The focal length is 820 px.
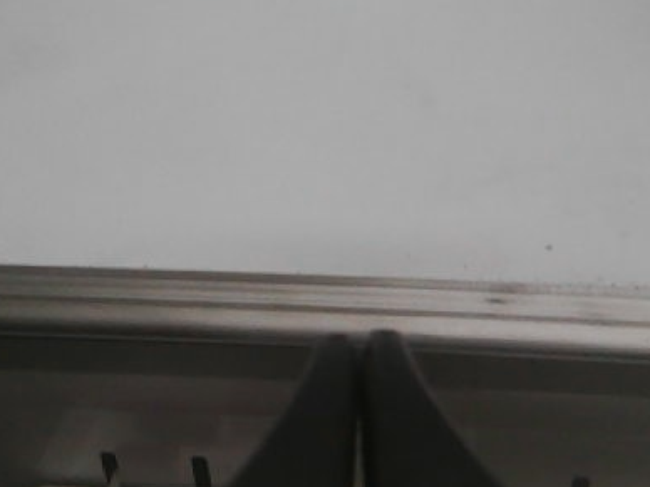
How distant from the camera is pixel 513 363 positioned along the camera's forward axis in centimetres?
24.8

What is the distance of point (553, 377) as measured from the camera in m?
0.25

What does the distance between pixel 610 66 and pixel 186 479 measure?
9.71 inches

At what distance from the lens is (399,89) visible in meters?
0.26

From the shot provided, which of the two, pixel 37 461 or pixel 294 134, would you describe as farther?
pixel 37 461

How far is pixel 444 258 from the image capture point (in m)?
0.25

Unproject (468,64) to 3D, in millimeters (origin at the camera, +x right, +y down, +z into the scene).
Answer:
(45, -56, 253)

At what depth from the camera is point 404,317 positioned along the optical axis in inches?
9.73

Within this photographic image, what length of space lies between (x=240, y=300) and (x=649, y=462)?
0.17 metres

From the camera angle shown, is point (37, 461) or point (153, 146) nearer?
point (153, 146)

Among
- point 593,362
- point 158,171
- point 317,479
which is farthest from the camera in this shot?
point 158,171

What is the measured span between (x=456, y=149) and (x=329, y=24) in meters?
0.06

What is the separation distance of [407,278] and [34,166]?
0.13 meters

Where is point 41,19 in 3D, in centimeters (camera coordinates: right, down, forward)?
(-9.5, -7.5, 27.6)

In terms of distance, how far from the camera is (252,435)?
0.34 metres

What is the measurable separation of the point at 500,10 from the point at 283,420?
0.20m

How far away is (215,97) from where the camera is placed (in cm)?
26.4

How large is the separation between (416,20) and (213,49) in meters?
0.07

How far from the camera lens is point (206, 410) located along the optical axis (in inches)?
13.02

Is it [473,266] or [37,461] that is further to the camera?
[37,461]

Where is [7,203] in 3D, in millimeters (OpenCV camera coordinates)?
(-102, -13, 272)

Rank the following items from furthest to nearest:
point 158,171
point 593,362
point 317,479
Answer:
point 158,171, point 593,362, point 317,479

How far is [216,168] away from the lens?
0.26 meters
